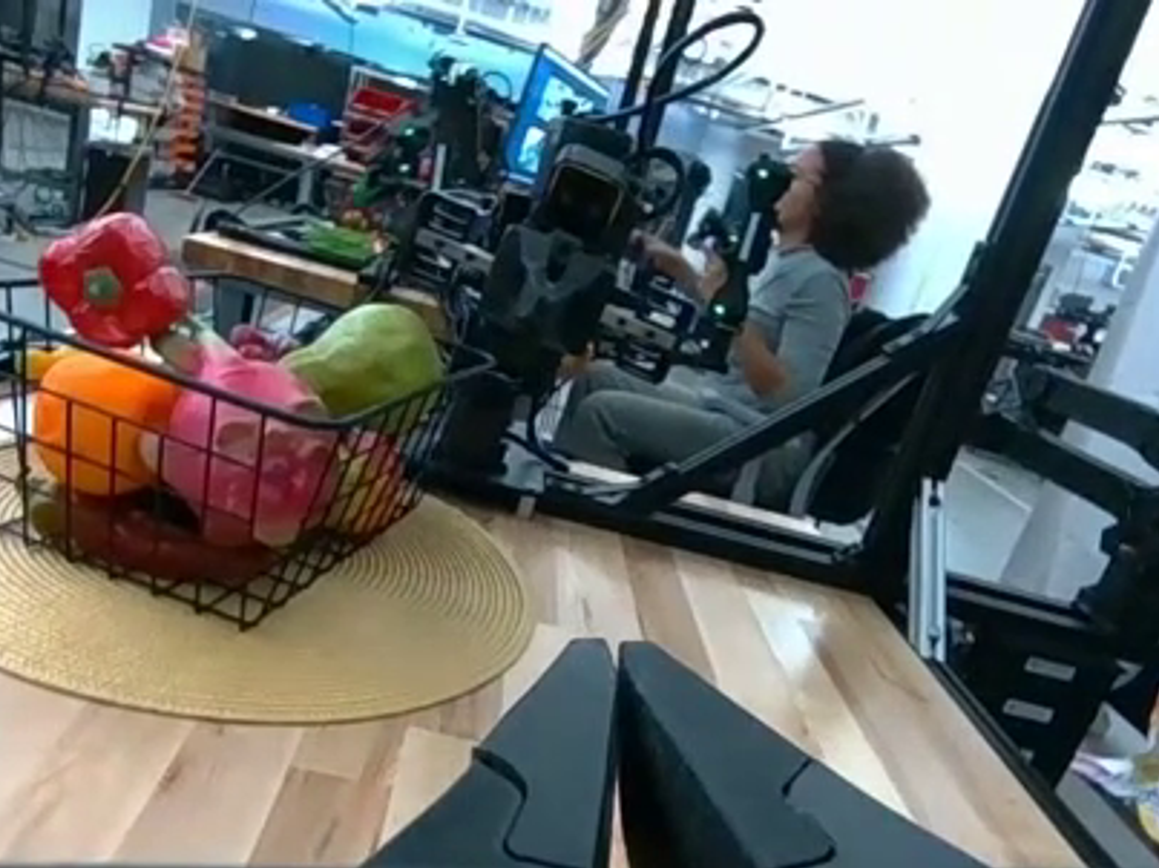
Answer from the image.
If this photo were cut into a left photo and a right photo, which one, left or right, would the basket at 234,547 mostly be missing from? Right
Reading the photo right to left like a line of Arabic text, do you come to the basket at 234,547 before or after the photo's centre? After
